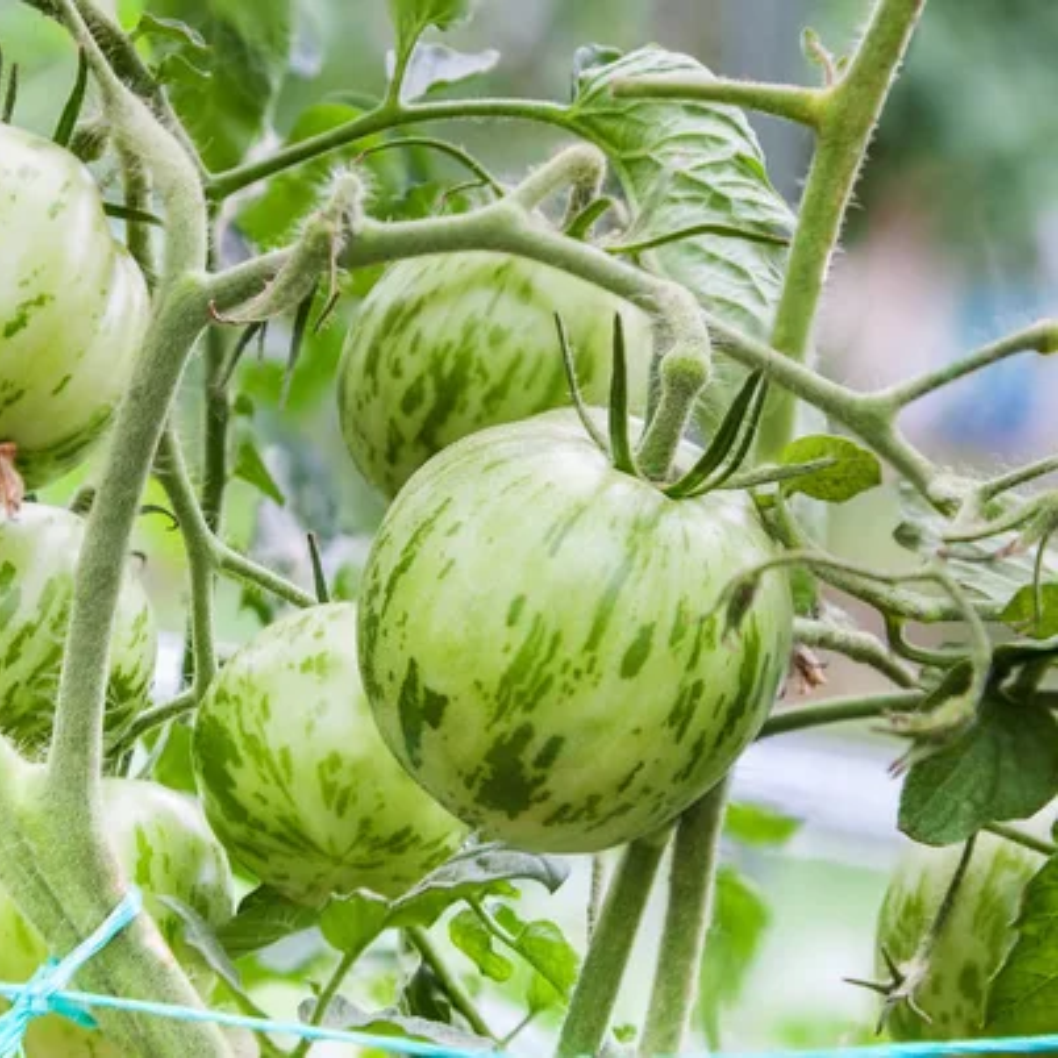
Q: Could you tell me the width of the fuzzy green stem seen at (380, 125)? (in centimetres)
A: 0.3 centimeters
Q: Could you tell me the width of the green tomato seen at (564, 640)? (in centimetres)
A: 5.7 centimeters
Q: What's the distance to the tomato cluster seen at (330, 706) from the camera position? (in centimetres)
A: 43.9 centimeters
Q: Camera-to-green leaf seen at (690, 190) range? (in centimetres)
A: 42.5 centimeters
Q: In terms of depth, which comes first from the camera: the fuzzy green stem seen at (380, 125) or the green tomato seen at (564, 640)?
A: the green tomato
